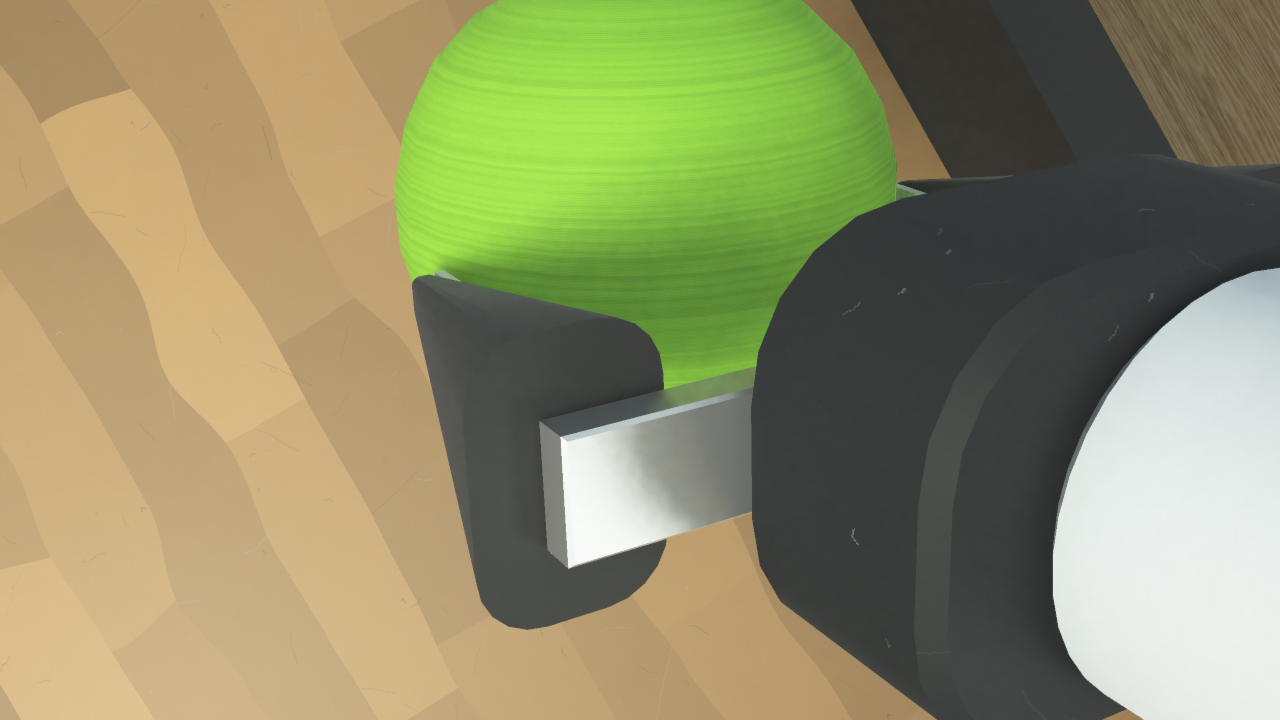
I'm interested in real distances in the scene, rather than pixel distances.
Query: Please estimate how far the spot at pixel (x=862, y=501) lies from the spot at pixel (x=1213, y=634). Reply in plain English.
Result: About 0.035 meters, straight-line.
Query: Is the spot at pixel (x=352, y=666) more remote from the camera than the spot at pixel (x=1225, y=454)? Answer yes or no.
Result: Yes.
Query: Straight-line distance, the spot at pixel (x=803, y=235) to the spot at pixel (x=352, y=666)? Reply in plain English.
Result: I get 0.297 meters.
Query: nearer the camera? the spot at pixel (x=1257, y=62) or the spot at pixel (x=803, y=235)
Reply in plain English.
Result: The spot at pixel (x=803, y=235) is closest.
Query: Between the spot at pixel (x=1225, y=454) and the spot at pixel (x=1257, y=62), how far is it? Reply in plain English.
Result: About 1.370 meters apart.
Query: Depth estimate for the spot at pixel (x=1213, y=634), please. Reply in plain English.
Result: Somewhere near 0.131 meters.
